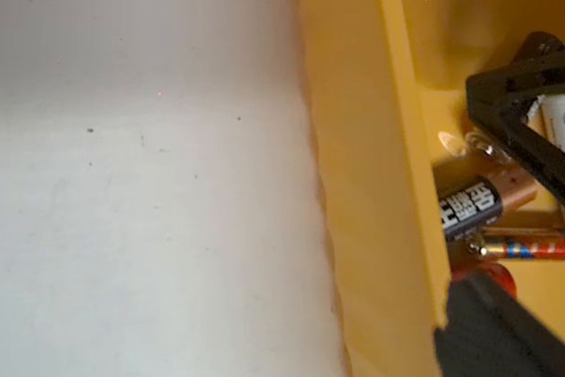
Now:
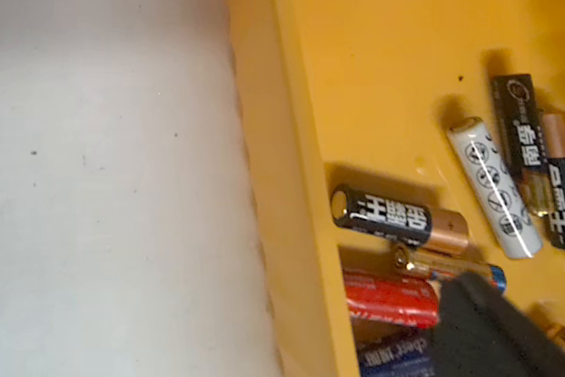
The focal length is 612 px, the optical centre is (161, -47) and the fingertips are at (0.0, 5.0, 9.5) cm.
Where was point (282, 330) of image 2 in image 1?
[354, 330]
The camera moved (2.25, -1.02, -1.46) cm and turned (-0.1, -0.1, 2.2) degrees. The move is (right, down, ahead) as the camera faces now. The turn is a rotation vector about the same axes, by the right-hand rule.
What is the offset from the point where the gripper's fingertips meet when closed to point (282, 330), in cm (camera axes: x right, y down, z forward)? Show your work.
Match in image 1: (354, 330)
Lens distortion: small
With the camera's turn undone = (354, 330) rotated by (0.1, 0.1, -2.2) degrees = (369, 321)
Shift in x = 369 - 282 = 87 px
Pixels from centre = 369 - 161 = 208 px
Depth = (focal length × move right - pixels from centre × move ahead) / shift = (612 × 2.25 - 208 × (-1.46)) / 87 = (1377 - (-303.68)) / 87 = 1680.68 / 87 = 19.3 cm
Right of the camera ≈ 3.8 cm
Down from the camera ≈ 11.2 cm
Offset = (right, down, depth) - fingertips = (3.8, 11.2, 19.3) - (0.0, 5.0, 9.5) = (3.8, 6.2, 9.8) cm
Would the fingertips close on that exact spot? no
